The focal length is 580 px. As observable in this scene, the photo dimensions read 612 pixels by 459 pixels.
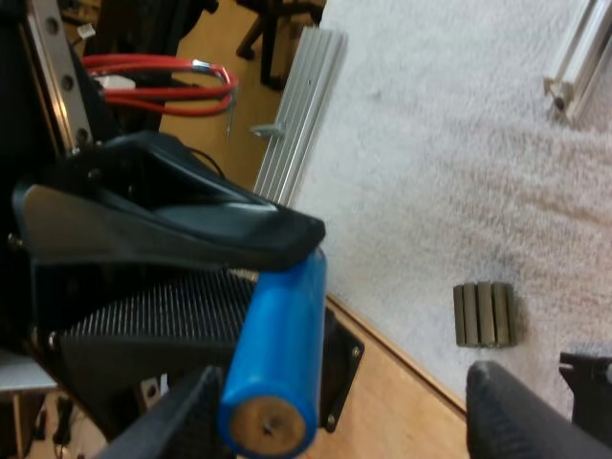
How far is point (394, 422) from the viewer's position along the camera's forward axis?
1.583 ft

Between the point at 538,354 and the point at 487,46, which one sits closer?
the point at 538,354

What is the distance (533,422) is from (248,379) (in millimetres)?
49

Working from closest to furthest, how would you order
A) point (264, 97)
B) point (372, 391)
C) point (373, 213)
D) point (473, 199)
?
1. point (473, 199)
2. point (372, 391)
3. point (373, 213)
4. point (264, 97)

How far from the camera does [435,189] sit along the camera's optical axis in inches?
19.41

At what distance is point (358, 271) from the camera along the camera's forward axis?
0.562m

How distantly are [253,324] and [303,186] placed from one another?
558mm

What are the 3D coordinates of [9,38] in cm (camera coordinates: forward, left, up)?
(16.1, 8.4, 5.5)

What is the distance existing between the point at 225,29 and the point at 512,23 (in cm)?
260.1

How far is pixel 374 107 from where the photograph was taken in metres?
0.587

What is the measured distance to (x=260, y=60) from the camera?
97.74 inches

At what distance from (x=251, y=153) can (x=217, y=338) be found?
225.2cm

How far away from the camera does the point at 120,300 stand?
0.180 meters

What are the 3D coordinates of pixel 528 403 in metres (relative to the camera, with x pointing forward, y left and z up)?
(0.085, -0.031, -0.024)

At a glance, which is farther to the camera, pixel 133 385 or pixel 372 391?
pixel 372 391

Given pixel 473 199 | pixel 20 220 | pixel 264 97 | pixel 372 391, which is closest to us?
pixel 20 220

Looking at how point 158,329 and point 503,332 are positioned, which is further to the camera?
point 503,332

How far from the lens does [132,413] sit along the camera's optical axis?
0.630ft

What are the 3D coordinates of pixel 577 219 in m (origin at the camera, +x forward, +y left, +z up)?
(0.380, -0.171, 0.012)

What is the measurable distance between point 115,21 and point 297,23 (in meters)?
1.195

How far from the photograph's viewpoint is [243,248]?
0.463ft

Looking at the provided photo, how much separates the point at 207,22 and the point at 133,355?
3.135m

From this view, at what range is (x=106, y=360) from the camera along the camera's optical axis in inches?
6.68
